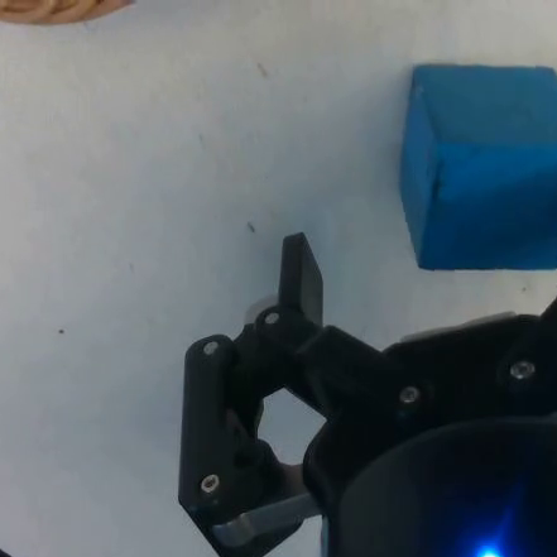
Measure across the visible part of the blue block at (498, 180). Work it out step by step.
True size ~ 6.7 cm
Endpoints: (498, 67), (498, 268)
Size in pixels = 268 - 67 = 201 px
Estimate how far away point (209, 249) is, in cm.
32.4
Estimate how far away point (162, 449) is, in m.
0.432
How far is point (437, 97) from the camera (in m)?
0.242
